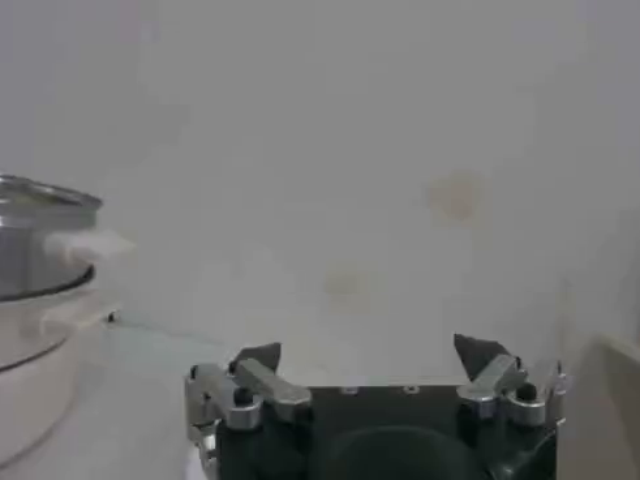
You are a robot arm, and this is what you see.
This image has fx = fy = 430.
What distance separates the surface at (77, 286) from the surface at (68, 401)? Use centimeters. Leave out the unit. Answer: 14.2
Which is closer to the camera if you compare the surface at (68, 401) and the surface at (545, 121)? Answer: surface at (68, 401)
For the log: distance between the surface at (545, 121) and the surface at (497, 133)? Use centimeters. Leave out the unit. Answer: 7.7
